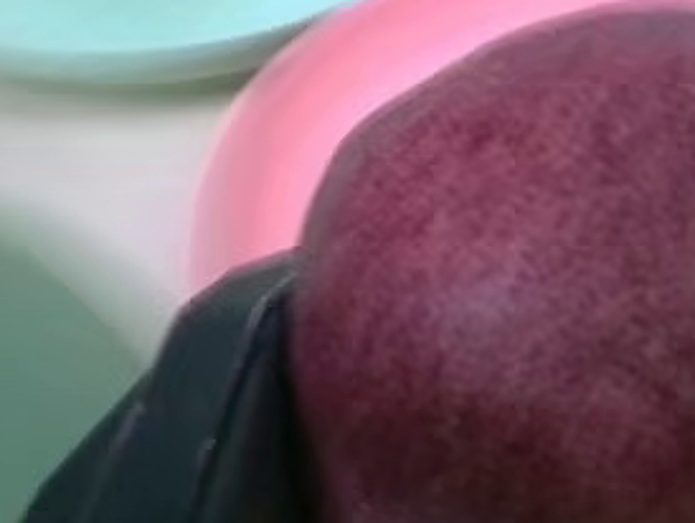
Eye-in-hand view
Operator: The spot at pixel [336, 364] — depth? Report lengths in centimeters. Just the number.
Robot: 7.4
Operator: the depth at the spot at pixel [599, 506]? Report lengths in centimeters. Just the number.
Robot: 6.5
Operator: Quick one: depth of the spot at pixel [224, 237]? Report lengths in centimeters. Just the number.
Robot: 21.6
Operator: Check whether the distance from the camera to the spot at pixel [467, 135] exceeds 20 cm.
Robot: No.
